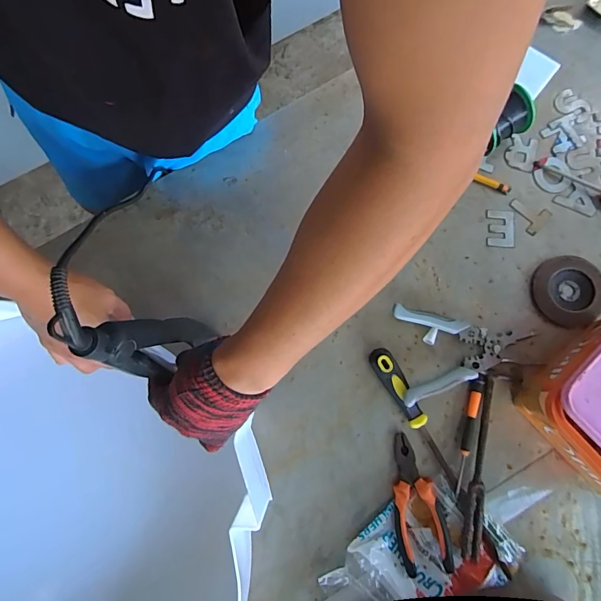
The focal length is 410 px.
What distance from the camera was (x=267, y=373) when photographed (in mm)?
354

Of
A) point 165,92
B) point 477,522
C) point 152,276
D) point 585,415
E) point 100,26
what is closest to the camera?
point 100,26

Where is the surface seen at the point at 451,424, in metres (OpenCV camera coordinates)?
(0.196, 0.160, 0.527)

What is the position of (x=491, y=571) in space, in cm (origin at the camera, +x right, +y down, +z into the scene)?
(22.7, 32.2, 48.3)

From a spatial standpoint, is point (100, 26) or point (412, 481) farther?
point (412, 481)

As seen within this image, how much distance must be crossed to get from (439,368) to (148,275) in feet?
1.379

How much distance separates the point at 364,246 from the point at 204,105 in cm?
21.0

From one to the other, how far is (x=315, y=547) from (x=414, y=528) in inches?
4.91

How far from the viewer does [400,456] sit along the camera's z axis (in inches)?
20.31

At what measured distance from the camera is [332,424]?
52.9 cm

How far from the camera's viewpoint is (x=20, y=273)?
1.255 ft

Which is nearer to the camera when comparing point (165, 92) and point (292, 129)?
point (165, 92)

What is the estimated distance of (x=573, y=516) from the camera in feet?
1.657

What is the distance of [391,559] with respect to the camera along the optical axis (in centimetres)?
48.5

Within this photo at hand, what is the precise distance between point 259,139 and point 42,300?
364mm

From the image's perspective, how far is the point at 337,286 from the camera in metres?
0.284

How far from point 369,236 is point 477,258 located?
375 millimetres

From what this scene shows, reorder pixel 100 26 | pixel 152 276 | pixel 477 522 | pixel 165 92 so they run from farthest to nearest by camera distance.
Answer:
1. pixel 152 276
2. pixel 477 522
3. pixel 165 92
4. pixel 100 26

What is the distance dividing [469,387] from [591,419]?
143mm

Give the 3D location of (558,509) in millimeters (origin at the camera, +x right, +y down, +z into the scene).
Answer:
(323, 261, 509)

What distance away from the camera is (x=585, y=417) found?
40.3cm

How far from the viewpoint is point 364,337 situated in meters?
0.548

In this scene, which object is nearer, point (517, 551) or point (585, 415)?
point (585, 415)
